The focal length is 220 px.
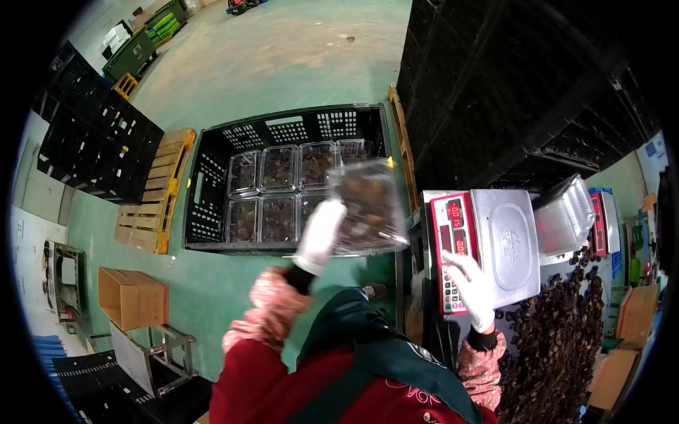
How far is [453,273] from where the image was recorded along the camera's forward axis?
1.057ft

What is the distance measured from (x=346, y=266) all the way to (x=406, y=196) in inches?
22.90

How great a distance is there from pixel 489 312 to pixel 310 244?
33.7 centimetres

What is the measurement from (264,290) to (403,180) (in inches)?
48.20

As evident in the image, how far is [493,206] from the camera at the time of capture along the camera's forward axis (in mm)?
434

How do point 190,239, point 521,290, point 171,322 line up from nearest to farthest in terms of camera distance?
point 521,290
point 190,239
point 171,322

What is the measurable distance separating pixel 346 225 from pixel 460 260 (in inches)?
8.54

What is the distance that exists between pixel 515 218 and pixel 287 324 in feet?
1.891

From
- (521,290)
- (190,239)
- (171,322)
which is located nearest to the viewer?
(521,290)

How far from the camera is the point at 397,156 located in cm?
143.4

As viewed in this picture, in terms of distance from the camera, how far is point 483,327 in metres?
0.279

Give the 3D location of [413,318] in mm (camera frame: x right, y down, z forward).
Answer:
(362, 500, 997)

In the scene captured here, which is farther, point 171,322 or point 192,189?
point 171,322

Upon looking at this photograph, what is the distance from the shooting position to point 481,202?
1.430 ft

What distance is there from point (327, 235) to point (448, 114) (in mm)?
726

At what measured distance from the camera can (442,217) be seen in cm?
50.0

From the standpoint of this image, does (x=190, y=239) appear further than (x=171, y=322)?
No

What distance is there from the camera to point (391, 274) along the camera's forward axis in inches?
49.89

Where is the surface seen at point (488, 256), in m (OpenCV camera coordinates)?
(0.330, 0.081, 0.408)

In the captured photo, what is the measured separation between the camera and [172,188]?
1.412m

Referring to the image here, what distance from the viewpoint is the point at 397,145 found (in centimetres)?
145.1

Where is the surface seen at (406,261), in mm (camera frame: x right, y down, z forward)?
(334, 214, 1100)

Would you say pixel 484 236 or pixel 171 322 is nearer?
pixel 484 236
